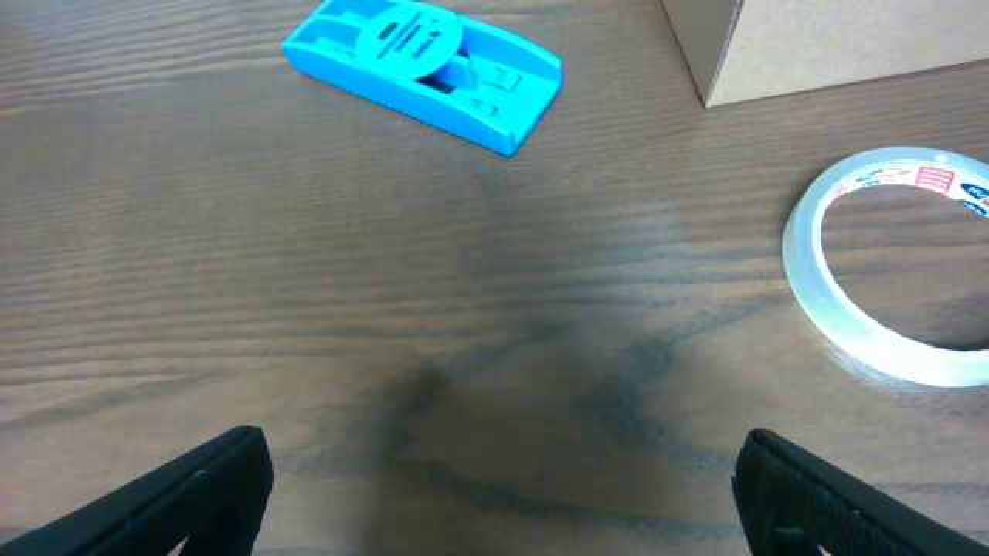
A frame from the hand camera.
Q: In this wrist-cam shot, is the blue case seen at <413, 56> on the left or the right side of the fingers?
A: Left.
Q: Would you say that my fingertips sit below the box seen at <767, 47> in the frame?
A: Yes.
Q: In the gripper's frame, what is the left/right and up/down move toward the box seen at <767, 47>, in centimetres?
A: Right 11.5 cm, up 6.7 cm.
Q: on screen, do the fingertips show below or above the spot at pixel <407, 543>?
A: Above.
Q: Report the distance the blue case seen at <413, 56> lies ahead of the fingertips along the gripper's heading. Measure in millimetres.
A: 187 mm.
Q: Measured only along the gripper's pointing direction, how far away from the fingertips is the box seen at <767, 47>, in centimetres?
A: 16.4 cm.
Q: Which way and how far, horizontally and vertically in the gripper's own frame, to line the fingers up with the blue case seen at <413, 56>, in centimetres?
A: Left 4.0 cm, up 6.2 cm.
